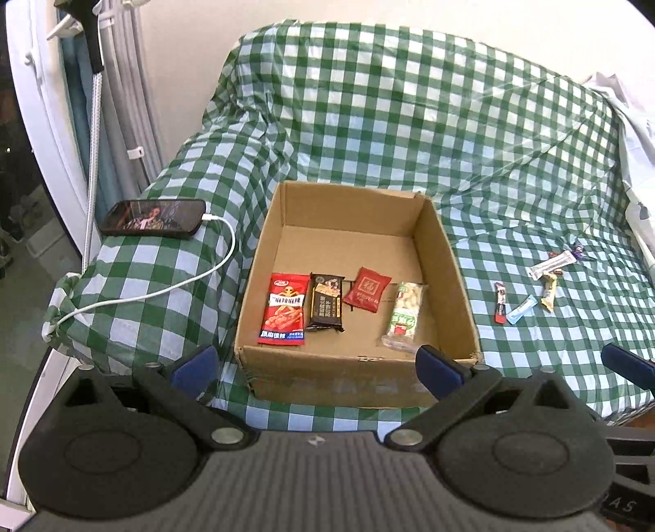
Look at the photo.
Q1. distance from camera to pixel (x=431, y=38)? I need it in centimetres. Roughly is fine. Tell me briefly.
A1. The estimated depth of pixel (x=431, y=38) from the camera is 54 centimetres.

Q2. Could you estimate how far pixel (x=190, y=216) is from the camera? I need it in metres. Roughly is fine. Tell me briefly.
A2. Relative to the camera, pixel (x=190, y=216) sits at a depth of 0.39 metres.

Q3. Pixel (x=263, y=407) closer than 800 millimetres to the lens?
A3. Yes

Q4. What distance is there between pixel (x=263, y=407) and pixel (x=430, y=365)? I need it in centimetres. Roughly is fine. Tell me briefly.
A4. Pixel (x=263, y=407) and pixel (x=430, y=365) sit about 33 centimetres from each other.

